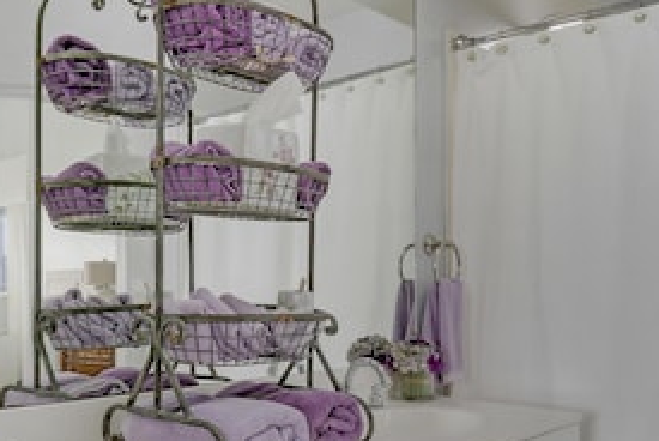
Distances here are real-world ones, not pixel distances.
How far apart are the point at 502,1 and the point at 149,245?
1.54 m

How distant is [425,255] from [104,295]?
103cm

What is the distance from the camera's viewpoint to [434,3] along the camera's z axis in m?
2.32

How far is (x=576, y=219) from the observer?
2.04 meters

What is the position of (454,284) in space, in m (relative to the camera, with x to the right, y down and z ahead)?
(0.37, 0.19, 2.16)

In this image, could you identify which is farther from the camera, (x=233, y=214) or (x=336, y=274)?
(x=336, y=274)

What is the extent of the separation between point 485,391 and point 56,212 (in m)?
1.33

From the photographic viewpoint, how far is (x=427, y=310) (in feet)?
7.04

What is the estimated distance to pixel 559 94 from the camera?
212 centimetres

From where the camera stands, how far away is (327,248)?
6.88ft

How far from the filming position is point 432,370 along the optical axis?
83.4 inches

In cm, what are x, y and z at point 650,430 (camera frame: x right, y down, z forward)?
(84, 55, 186)

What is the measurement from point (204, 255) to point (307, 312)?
0.34 meters

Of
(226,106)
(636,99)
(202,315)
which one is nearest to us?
(202,315)

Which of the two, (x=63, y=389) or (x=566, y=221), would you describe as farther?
(x=566, y=221)

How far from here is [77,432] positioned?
4.74 ft

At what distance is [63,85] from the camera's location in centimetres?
146

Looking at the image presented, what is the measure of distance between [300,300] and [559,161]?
3.24 ft

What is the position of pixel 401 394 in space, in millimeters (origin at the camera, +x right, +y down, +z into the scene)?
(207, 497, 2074)

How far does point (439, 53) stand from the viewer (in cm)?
233

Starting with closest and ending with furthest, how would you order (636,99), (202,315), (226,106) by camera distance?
(202,315) < (226,106) < (636,99)

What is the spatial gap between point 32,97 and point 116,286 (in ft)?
1.27

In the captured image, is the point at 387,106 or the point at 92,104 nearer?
the point at 92,104
